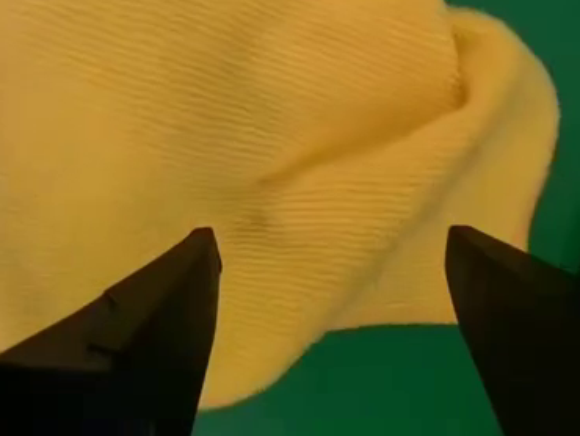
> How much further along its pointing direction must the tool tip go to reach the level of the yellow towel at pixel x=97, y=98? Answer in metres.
0.027 metres
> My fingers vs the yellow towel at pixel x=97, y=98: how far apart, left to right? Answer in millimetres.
Left: 56 millimetres
